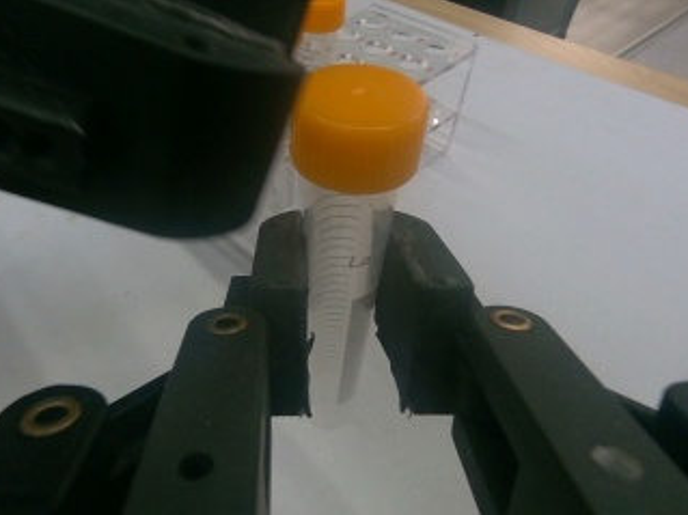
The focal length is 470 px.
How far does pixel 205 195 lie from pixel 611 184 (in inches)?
12.40

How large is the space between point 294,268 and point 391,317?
0.02 metres

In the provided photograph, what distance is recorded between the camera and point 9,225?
0.816ft

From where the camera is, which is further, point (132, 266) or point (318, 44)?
point (132, 266)

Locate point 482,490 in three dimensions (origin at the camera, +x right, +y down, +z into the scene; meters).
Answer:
(0.021, 0.035, 0.073)

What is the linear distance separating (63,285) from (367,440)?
0.541 ft

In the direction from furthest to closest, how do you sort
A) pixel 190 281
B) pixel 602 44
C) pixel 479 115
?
1. pixel 602 44
2. pixel 479 115
3. pixel 190 281

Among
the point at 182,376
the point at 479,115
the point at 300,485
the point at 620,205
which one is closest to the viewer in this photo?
the point at 182,376

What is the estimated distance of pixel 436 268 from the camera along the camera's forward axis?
3.17 inches

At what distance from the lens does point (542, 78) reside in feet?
1.28

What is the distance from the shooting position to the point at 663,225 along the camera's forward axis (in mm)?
281

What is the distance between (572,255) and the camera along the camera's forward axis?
0.26 metres

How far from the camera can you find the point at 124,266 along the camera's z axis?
0.23 metres

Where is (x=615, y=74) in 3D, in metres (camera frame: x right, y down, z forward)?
(0.247, -0.167, 0.445)

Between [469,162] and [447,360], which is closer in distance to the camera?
[447,360]

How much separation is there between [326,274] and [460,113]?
0.31 meters

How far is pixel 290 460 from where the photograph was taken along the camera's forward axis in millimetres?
178

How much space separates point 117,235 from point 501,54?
0.35m

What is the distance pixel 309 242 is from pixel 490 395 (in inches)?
1.37

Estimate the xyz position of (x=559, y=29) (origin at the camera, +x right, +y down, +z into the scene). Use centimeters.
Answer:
(80.6, -85.9, 181.4)

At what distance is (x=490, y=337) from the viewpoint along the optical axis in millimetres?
70

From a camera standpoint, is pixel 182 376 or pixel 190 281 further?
pixel 190 281

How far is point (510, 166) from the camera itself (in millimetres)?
310
